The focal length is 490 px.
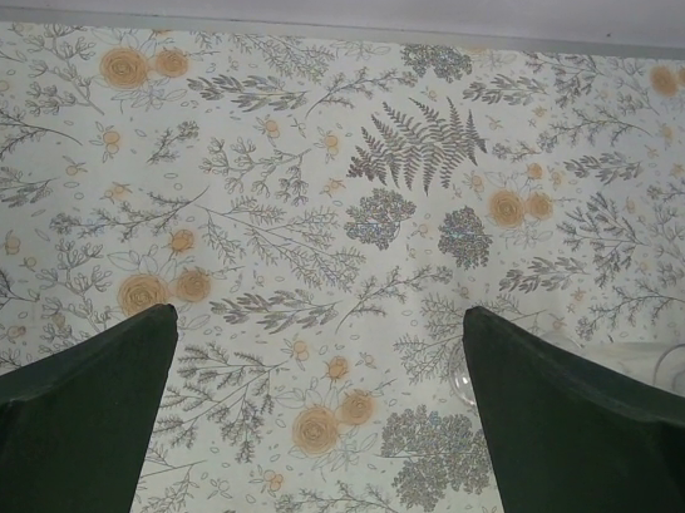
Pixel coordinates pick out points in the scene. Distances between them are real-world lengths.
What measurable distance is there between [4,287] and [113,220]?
0.10 m

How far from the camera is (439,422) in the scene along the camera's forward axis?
44.9cm

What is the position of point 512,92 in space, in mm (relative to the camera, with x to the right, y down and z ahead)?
(186, -180, 534)

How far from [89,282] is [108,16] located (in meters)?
0.24

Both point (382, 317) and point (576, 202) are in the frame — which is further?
point (576, 202)

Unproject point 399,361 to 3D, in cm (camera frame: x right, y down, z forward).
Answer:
(5.2, 9.6, 44.8)

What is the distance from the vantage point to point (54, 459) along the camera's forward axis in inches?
3.27

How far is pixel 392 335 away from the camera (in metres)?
0.45

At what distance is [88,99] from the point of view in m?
0.41

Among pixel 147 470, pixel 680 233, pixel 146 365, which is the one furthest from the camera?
pixel 680 233

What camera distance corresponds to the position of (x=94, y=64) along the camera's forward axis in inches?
16.39

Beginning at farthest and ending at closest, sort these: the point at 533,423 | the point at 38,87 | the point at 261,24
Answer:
the point at 261,24
the point at 38,87
the point at 533,423

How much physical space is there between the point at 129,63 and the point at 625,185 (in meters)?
0.53

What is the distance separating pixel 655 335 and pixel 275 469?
425 millimetres

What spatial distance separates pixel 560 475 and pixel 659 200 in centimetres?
58.6

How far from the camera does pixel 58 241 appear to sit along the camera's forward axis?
1.266 feet

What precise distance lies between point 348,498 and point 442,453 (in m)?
0.10

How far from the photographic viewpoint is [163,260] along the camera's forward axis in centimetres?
40.6

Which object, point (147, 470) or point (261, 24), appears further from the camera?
point (261, 24)

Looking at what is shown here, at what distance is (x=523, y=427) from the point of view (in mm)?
106

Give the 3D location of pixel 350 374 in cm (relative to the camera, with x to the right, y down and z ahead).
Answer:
(0.7, 10.4, 43.3)

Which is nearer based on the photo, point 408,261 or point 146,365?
point 146,365

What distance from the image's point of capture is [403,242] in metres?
0.47
